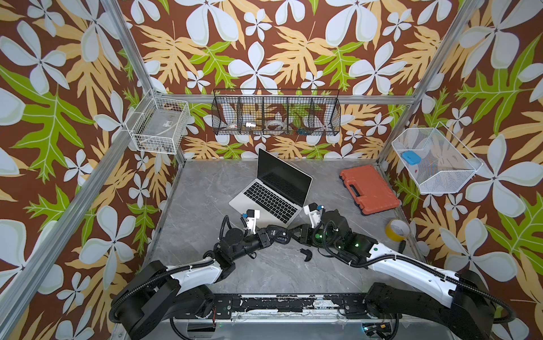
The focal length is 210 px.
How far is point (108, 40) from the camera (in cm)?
70.1
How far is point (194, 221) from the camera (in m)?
0.99
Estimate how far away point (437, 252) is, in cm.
83.5
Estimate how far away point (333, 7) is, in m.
0.70
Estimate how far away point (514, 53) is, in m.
0.57
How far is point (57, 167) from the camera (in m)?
0.52
